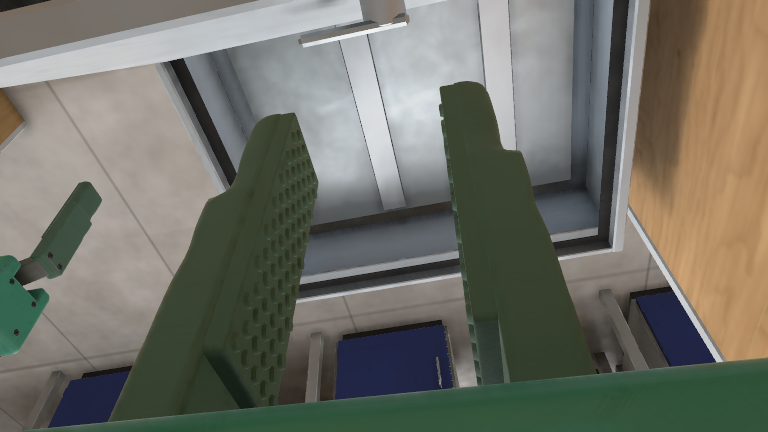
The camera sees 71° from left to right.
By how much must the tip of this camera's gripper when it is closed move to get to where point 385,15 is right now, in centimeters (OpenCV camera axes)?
(0.3, -3.8, 3.1)

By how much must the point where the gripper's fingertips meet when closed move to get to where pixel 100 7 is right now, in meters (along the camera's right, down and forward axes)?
(-0.077, -0.030, 0.005)

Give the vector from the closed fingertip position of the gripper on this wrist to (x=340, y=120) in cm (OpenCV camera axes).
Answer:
(-5.5, -9.8, 55.9)

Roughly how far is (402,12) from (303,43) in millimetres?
35

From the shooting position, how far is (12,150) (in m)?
1.674

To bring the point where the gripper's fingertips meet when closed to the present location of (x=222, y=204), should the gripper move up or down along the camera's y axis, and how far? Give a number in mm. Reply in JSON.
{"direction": "down", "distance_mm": 25}

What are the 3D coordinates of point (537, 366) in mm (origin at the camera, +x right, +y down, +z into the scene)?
(18, 18, 62)

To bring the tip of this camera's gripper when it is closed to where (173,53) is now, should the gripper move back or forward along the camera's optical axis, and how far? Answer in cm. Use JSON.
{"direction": "forward", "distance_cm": 19.9}

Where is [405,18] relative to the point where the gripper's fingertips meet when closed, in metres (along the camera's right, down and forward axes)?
(0.009, -0.037, 0.032)

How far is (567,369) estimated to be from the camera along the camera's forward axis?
0.061m

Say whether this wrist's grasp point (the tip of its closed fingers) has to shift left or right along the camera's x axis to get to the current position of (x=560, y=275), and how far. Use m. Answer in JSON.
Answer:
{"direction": "right", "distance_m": 0.026}

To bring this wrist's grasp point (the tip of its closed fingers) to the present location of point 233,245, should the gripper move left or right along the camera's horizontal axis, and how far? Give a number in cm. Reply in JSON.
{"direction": "left", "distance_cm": 2.4}

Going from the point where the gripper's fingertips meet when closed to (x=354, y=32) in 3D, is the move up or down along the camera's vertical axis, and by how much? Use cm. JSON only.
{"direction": "up", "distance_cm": 3.3}

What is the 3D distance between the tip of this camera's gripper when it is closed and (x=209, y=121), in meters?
0.473

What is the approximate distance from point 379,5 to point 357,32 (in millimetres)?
11

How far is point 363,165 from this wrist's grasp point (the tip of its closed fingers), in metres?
0.607

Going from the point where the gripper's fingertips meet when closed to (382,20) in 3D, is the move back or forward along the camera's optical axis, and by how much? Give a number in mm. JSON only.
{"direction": "forward", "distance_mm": 32}

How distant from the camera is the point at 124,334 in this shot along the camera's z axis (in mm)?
2256

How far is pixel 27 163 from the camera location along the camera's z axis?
1.706 meters
